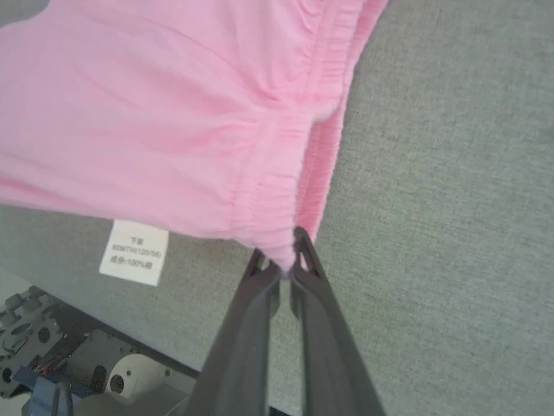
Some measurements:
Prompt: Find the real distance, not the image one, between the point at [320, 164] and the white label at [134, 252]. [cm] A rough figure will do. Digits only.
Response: 13

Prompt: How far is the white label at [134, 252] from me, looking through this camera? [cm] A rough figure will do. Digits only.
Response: 18

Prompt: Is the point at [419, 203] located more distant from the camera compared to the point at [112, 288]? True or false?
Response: false

